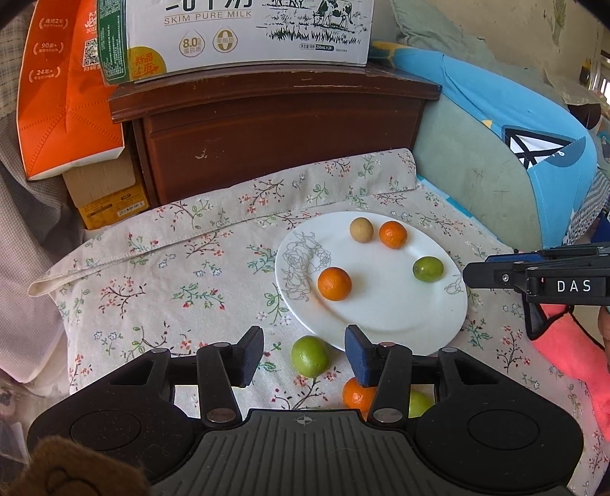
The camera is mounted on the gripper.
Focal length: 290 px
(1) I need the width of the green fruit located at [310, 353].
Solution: around 0.029 m
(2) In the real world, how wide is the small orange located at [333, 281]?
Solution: around 0.031 m
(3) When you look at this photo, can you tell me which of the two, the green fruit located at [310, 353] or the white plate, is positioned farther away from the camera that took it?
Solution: the white plate
